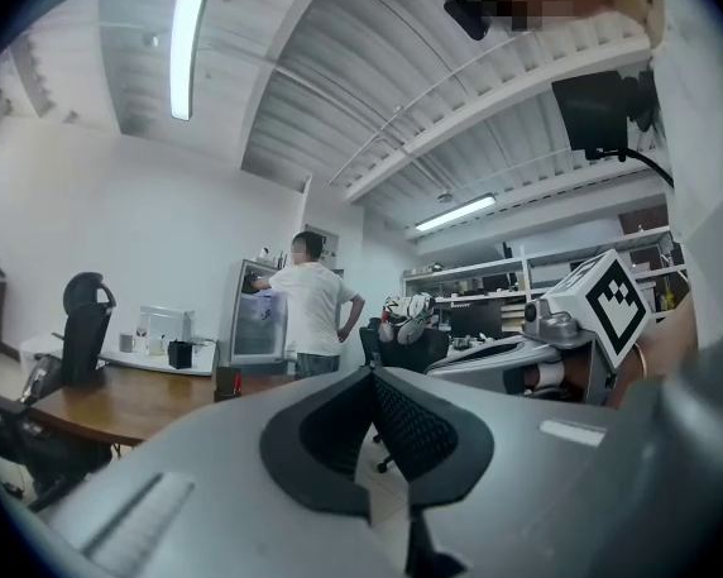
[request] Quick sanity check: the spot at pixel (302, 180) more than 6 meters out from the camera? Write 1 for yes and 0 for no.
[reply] 0
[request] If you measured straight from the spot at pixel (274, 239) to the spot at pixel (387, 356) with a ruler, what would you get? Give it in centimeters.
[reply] The distance of the spot at pixel (274, 239) from the spot at pixel (387, 356) is about 184.7 centimeters.
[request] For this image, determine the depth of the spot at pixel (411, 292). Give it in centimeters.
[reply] Measured from the camera, the spot at pixel (411, 292) is 357.5 centimeters away.
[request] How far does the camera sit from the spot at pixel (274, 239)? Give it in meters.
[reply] The estimated depth of the spot at pixel (274, 239) from the camera is 2.175 meters.
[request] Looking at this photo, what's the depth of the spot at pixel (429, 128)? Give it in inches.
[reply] Measured from the camera, the spot at pixel (429, 128) is 59.6 inches away.
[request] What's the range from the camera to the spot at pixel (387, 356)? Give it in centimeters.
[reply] The spot at pixel (387, 356) has a depth from the camera of 130.6 centimeters.
